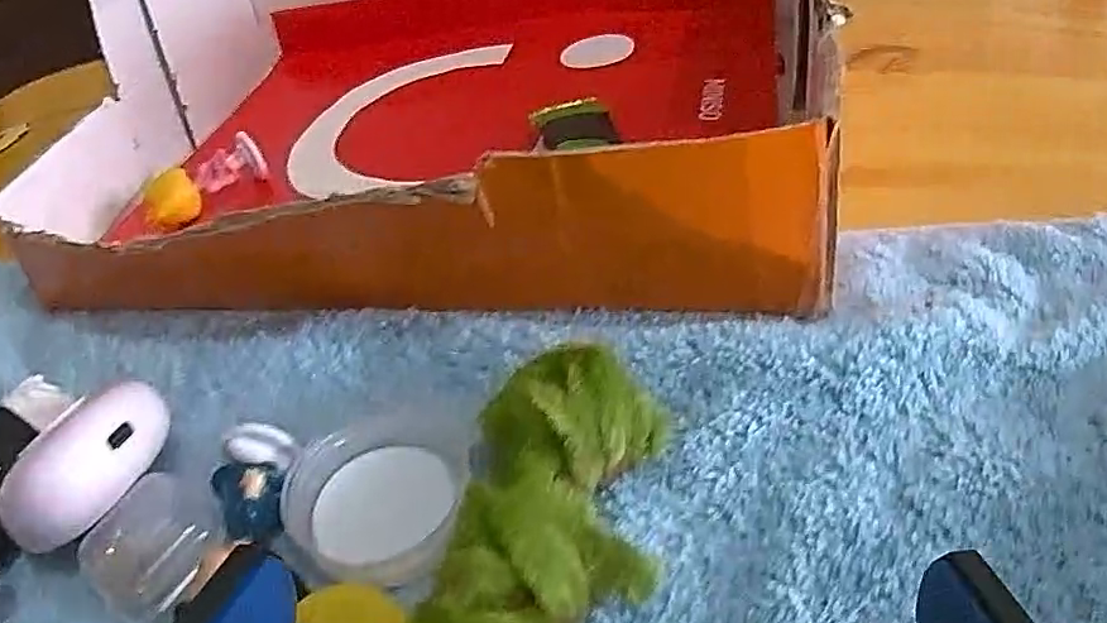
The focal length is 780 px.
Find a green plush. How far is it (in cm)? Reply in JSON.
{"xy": [540, 555], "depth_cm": 12.5}
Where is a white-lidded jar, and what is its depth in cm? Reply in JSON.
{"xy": [382, 504], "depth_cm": 15.1}
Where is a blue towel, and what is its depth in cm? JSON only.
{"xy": [1052, 441], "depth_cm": 14.4}
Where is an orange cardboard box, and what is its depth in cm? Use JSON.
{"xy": [609, 239], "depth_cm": 16.9}
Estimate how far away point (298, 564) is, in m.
0.148
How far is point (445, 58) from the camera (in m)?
0.328
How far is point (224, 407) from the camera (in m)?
0.179
